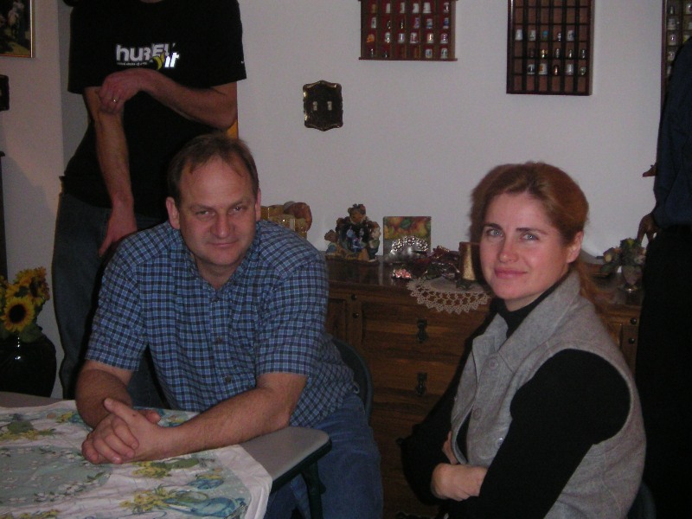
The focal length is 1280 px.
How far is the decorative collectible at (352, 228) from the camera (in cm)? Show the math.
Opposite edges: (356, 203), (356, 260)
Real size ≈ 16.5 cm
Size in pixels = 260 - 203 = 57 px
Depth = focal length · real size / size in pixels = 1280 · 16.5 / 57 = 370.5 cm
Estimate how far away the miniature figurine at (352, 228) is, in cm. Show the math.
Opposite edges: (355, 203), (355, 260)
Real size ≈ 16.5 cm
Size in pixels = 260 - 203 = 57 px
Depth = focal length · real size / size in pixels = 1280 · 16.5 / 57 = 370.5 cm
